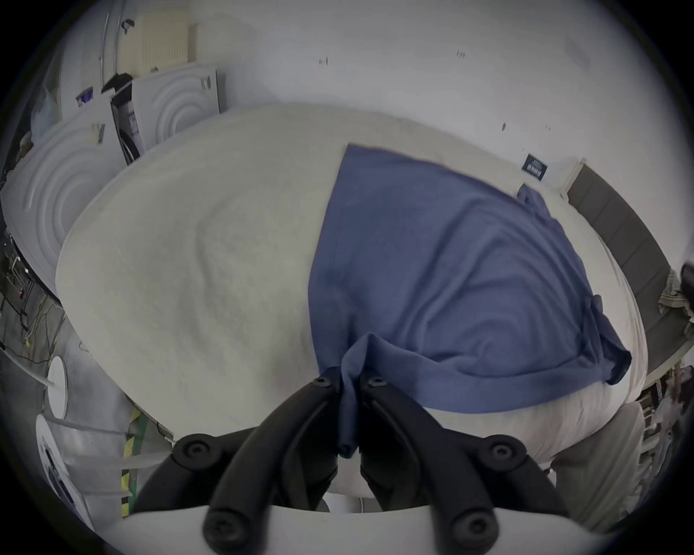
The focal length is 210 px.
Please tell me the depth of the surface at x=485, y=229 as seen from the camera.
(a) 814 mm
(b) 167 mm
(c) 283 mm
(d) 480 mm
c
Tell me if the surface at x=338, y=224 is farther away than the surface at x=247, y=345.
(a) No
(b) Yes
b
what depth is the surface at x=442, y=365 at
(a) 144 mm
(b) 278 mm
a
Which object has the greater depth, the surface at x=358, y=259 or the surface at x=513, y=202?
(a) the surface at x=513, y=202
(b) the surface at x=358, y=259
a
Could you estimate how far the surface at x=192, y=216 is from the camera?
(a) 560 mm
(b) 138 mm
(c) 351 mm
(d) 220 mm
d
